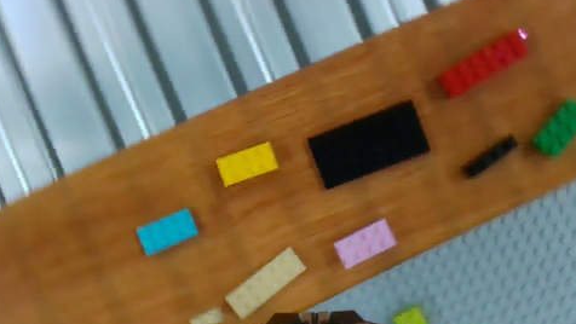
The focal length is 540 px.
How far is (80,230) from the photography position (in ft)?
1.072

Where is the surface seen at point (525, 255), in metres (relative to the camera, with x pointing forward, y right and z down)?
(0.295, 0.132, 0.052)

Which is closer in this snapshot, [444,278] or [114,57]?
[444,278]

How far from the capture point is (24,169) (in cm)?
33.1

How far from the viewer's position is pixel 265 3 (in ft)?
1.035

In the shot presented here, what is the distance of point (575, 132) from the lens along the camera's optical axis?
29.2 centimetres

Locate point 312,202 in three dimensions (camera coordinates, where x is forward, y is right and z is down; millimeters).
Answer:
(311, 14, 23)

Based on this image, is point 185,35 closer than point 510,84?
No

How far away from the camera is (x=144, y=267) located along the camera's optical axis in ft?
1.056

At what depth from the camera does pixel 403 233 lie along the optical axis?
30.5 centimetres

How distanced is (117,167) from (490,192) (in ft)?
0.701

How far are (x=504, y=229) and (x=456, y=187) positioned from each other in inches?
1.34

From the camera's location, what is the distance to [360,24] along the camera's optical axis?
1.013 ft

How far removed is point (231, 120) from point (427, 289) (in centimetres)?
14.7

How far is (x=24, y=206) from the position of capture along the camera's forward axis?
331 millimetres

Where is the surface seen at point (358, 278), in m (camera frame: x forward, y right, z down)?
(0.307, 0.040, 0.066)

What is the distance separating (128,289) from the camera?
0.323 m

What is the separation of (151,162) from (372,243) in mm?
135

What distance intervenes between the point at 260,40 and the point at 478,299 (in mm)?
191

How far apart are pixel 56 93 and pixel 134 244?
9.9cm
